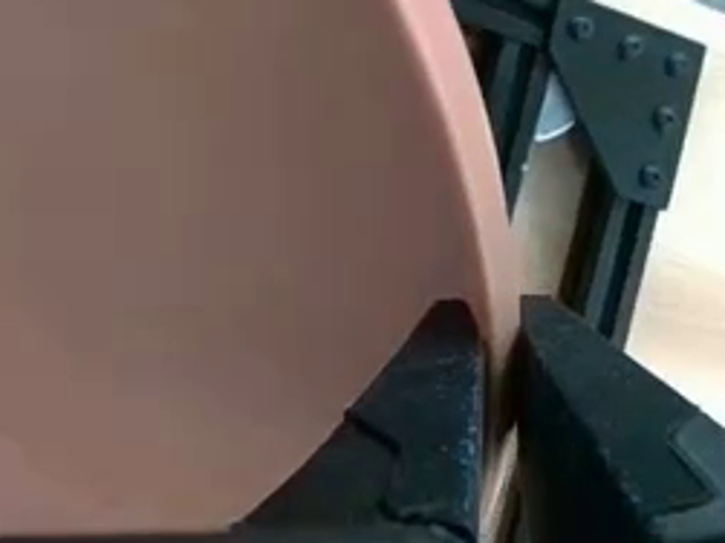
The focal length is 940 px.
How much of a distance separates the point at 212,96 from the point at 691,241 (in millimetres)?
276

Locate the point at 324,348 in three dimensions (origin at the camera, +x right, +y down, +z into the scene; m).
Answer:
(-0.005, 0.010, 0.124)

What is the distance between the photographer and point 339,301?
0.389 ft

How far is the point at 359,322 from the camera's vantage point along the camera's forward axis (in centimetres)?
11.9

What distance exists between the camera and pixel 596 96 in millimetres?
308

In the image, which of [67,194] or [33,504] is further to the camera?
[33,504]

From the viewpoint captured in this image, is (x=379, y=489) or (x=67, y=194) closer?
(x=379, y=489)

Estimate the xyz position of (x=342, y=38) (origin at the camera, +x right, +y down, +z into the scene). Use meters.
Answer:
(-0.002, -0.025, 0.099)

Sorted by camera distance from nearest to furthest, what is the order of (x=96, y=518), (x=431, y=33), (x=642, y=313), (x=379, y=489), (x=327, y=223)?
(x=379, y=489)
(x=431, y=33)
(x=327, y=223)
(x=96, y=518)
(x=642, y=313)

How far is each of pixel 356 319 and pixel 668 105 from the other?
0.766ft

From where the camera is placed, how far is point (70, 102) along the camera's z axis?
125mm

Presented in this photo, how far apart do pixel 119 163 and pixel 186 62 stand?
0.021m

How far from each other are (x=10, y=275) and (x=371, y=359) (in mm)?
62

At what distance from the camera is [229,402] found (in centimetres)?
13.9

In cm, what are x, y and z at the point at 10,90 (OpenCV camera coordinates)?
(-4.8, -2.5, 12.8)

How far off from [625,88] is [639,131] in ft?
0.052

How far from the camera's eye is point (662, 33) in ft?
1.023

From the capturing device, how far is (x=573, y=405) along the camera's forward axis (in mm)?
78

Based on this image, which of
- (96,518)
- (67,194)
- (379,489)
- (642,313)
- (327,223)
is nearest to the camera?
(379,489)

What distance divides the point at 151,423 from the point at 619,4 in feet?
0.832

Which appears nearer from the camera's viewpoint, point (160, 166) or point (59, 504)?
point (160, 166)

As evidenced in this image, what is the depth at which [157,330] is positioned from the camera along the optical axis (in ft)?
0.459

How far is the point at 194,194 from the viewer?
124mm
